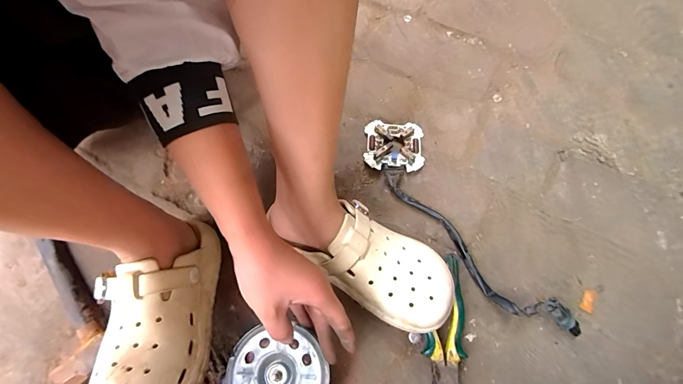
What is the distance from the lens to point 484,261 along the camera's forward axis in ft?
1.474

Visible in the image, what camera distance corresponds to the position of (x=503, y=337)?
1.357ft

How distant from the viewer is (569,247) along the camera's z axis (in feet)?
1.480

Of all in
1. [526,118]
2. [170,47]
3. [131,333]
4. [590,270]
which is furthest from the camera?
[526,118]

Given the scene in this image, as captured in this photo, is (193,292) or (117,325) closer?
(117,325)

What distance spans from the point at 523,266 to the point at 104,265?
0.583 m

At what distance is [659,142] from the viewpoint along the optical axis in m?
0.499

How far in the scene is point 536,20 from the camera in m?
0.611

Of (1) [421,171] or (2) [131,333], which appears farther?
(1) [421,171]

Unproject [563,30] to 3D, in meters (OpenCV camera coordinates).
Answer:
(0.394, -0.288, 0.599)

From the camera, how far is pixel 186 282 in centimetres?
36.8

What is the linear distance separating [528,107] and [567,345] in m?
0.353

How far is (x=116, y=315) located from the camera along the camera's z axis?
34.6cm

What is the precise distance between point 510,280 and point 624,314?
13.8 cm

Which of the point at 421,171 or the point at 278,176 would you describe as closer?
the point at 278,176

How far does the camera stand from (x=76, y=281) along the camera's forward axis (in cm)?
45.0

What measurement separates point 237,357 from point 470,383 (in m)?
0.273

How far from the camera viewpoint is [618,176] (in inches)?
19.03

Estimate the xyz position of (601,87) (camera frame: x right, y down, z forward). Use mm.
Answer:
(428, -172, 553)

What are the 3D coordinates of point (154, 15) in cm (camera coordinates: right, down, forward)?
(-13.9, -13.1, 25.0)

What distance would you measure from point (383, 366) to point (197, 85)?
0.371 meters

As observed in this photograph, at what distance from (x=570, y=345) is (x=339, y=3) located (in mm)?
457

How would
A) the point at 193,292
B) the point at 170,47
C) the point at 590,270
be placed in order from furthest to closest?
the point at 590,270, the point at 193,292, the point at 170,47
